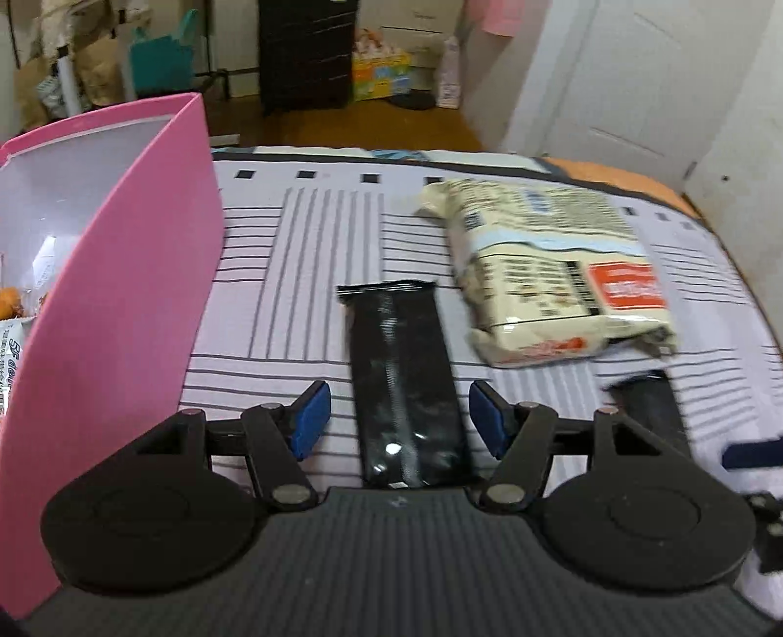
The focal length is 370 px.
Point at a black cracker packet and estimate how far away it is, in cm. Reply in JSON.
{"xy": [409, 419], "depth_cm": 16.0}
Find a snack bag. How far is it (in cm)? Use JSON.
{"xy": [556, 277], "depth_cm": 19.3}
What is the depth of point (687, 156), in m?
1.08
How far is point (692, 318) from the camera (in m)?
0.24
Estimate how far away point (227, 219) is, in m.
0.24
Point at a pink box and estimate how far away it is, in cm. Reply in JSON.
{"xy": [123, 178], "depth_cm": 10.2}
